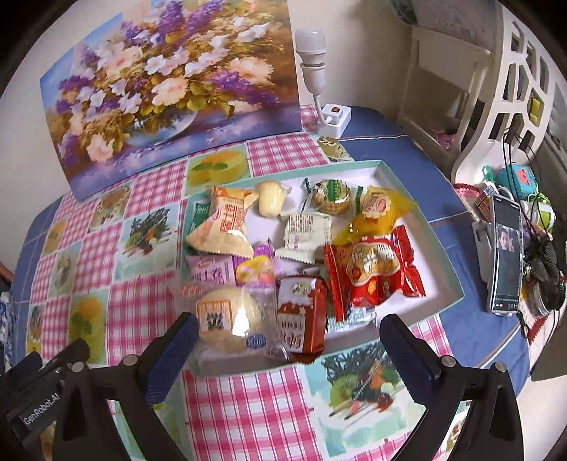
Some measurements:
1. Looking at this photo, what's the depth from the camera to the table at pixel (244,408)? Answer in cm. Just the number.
16.7
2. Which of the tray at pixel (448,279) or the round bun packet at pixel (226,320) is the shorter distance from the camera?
round bun packet
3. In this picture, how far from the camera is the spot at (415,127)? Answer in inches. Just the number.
16.5
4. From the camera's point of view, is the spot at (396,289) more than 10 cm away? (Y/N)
Y
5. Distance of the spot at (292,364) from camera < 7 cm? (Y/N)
N
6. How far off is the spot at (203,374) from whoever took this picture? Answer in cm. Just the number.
18.1
